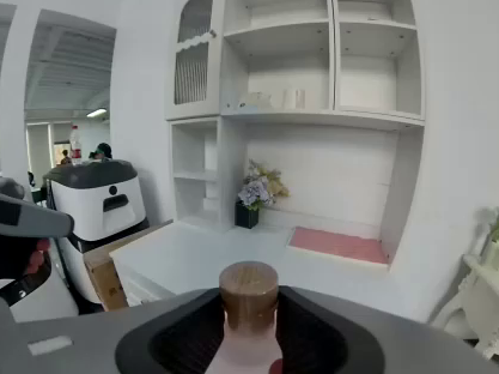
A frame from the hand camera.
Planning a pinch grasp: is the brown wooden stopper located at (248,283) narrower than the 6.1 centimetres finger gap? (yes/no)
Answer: Yes.
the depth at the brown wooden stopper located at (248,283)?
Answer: About 9.3 centimetres.
